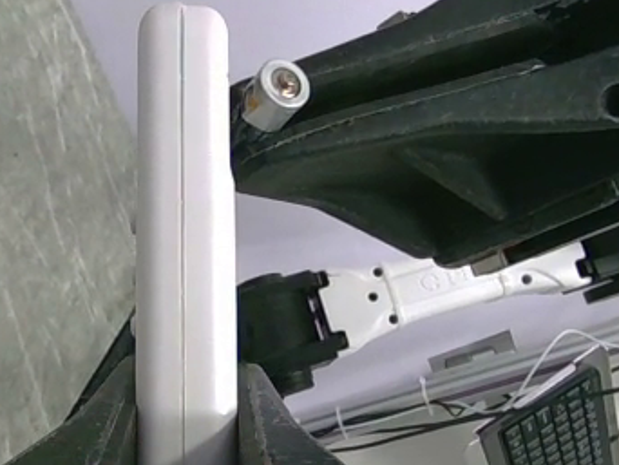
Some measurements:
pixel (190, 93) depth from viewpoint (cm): 12
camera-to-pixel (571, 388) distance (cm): 77
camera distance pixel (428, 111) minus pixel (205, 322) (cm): 4
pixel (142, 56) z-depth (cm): 12
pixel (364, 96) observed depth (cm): 15
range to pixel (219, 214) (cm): 12
